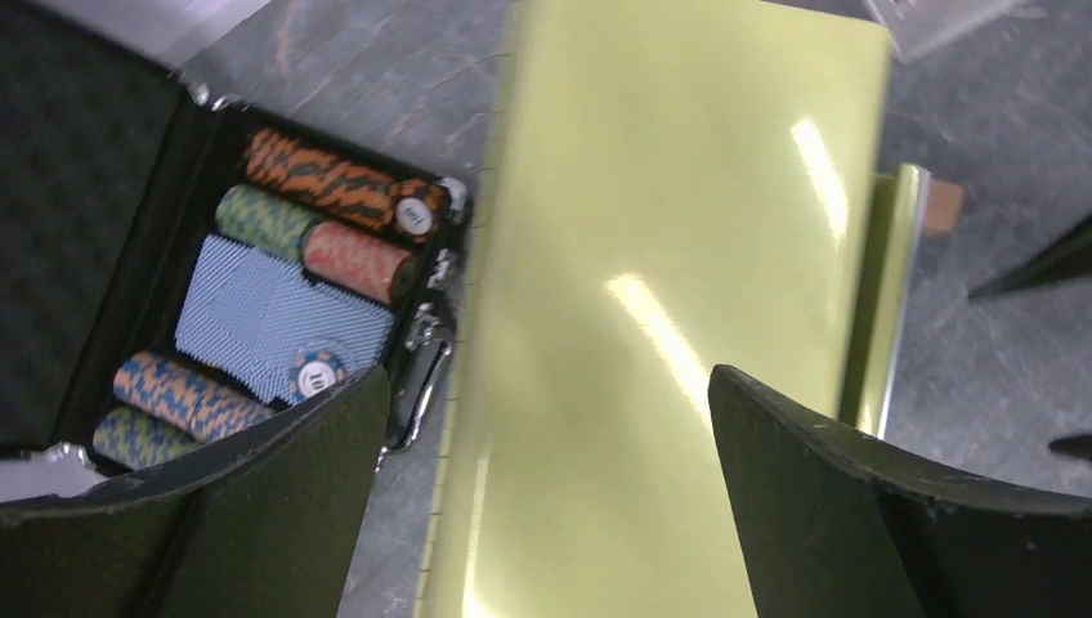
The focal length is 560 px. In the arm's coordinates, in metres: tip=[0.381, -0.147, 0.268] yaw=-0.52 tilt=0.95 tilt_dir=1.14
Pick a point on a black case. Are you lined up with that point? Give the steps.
Black case: pixel (122, 140)
Where the gripper would land, going straight down: (572, 370)
Offset right in the image: about -0.335 m
Offset up in the image: about 0.160 m
Image right, in the arm's axes = (cos(yaw), sin(yaw)) = (cos(-0.52), sin(-0.52)) = (0.868, -0.497)
Image up, in the arm's axes = (-sin(yaw), cos(yaw)) = (0.497, 0.868)
Move = offset right * image right + offset up * image up = -0.335 * (0.868, -0.497) + 0.160 * (0.497, 0.868) = (-0.211, 0.305) m
New position = tip + move = (0.381, -0.147) + (-0.211, 0.305) = (0.170, 0.158) m
Distance to move = sqrt((-0.211)^2 + 0.305^2) = 0.371 m
Lined up (within 0.02 m)? 0.371 >= 0.02, so no
